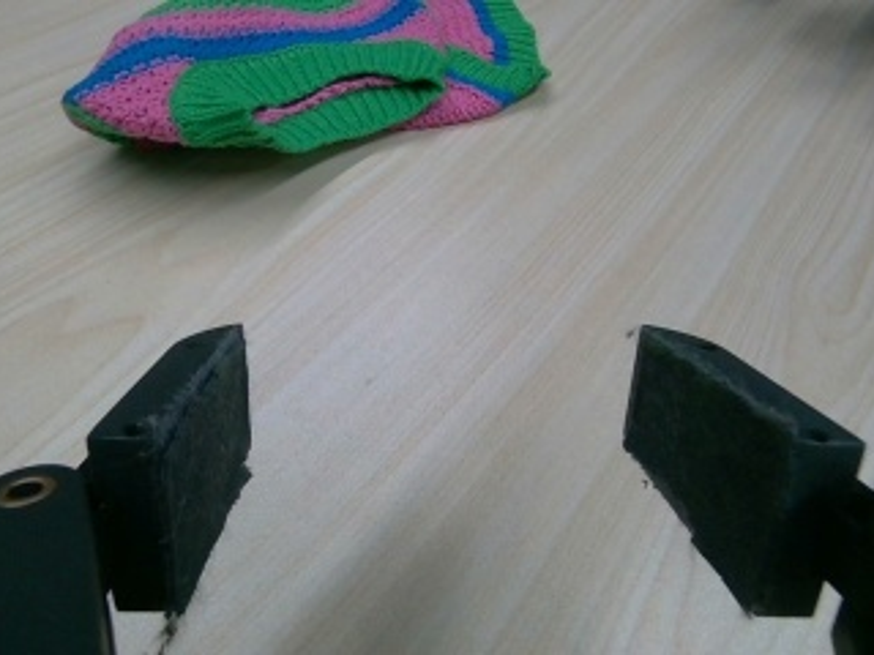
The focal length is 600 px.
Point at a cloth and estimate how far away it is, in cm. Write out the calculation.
Position in the image: (307, 66)
Edges: (86, 76), (544, 76)
Size in the image = 544 - 86 = 458 px
Physical size ≈ 18.2 cm
Distance = focal length * physical size / size in the image = 600 * 18.2 / 458 = 23.8 cm
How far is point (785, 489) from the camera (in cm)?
6.8
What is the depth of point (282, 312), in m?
0.183
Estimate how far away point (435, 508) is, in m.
0.149
